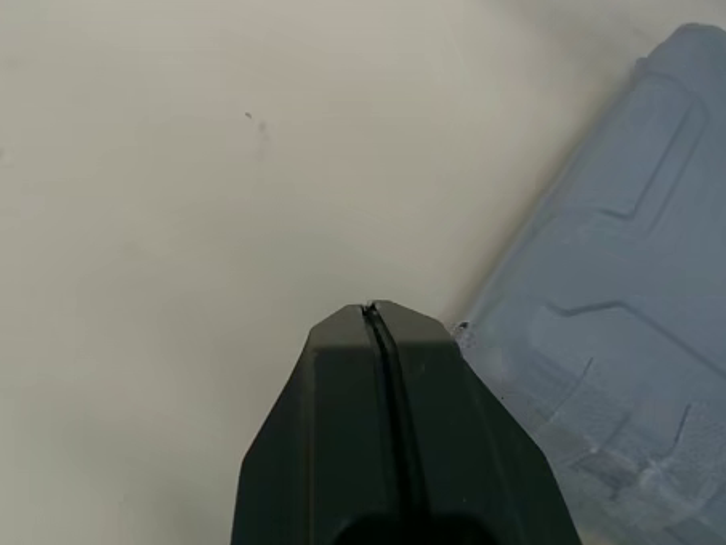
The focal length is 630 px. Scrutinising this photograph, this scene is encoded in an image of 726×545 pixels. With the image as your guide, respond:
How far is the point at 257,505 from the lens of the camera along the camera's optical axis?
6.0 cm

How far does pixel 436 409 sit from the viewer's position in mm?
66

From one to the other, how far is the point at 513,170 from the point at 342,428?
0.589ft

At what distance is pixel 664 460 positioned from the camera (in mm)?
127

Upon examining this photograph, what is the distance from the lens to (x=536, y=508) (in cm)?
6.1

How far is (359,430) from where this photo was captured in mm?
63

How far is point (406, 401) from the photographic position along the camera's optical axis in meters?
0.067

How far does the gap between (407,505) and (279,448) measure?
14mm

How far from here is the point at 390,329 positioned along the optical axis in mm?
79

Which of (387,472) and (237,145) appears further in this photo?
(237,145)

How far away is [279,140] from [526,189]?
86 mm

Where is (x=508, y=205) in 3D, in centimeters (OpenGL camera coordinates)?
(4.8, 2.2, -21.6)

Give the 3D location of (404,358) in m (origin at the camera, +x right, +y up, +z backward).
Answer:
(0.004, -0.010, -0.072)

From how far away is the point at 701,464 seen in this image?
0.128 m

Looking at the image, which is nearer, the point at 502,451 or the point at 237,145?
the point at 502,451

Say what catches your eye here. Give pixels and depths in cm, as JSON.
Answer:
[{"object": "case", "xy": [681, 353], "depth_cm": 13.8}]

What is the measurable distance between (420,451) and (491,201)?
164 millimetres
